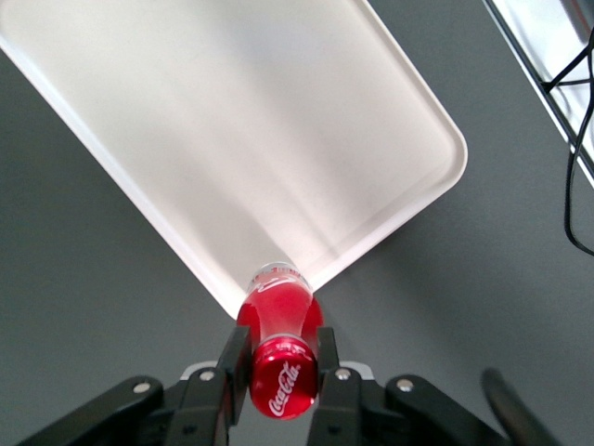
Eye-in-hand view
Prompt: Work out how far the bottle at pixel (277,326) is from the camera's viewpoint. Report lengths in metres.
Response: 0.161 metres.

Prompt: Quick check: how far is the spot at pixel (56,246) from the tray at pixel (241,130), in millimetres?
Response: 196 millimetres.

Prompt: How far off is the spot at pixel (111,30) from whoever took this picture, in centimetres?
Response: 29.5 centimetres.

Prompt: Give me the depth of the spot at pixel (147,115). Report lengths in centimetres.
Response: 30.4 centimetres.

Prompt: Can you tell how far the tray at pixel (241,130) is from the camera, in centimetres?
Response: 30.7 centimetres.

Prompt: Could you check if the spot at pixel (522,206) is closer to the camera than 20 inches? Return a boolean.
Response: True

